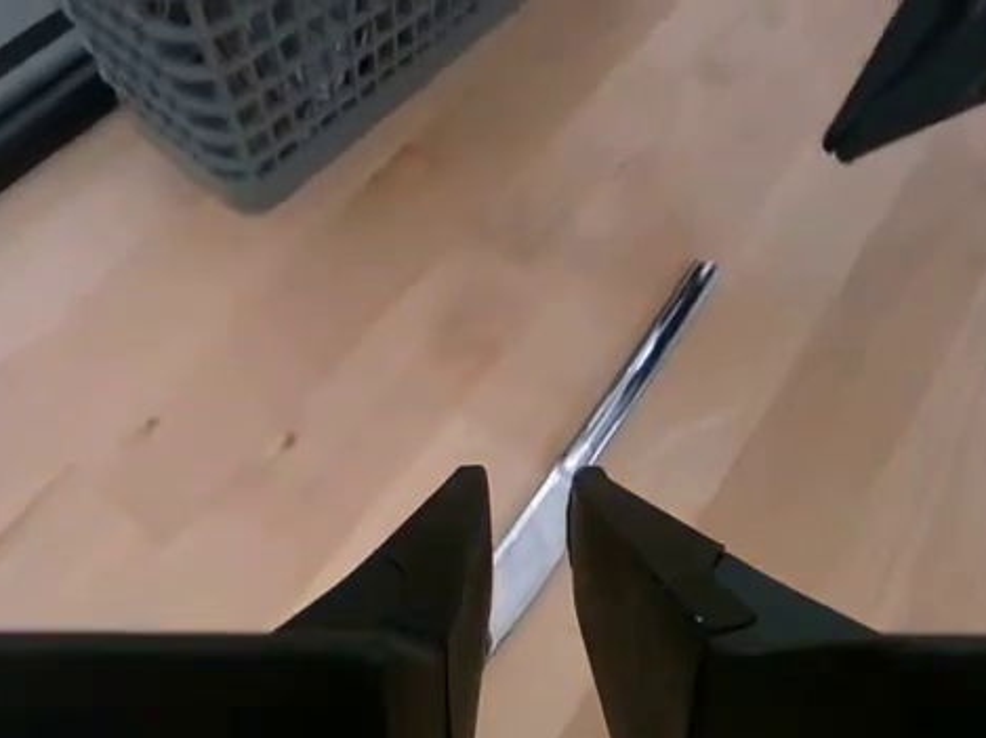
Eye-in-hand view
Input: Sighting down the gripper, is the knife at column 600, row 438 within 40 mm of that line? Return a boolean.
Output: false
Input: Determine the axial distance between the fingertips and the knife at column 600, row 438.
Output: around 139 mm
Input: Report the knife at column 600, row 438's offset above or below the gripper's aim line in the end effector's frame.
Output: down 51 mm
